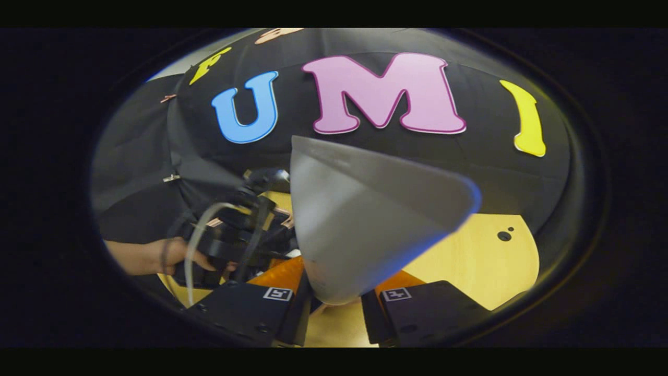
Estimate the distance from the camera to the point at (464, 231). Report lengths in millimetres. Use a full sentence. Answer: In camera coordinates, the point at (464, 231) has a depth of 330 millimeters.
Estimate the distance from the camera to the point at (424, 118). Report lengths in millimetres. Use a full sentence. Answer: In camera coordinates, the point at (424, 118) has a depth of 251 millimeters.
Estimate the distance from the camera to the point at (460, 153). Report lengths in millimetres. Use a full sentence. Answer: In camera coordinates, the point at (460, 153) has a depth of 266 millimeters.
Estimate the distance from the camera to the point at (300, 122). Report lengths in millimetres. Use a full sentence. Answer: In camera coordinates, the point at (300, 122) has a depth of 357 millimeters.
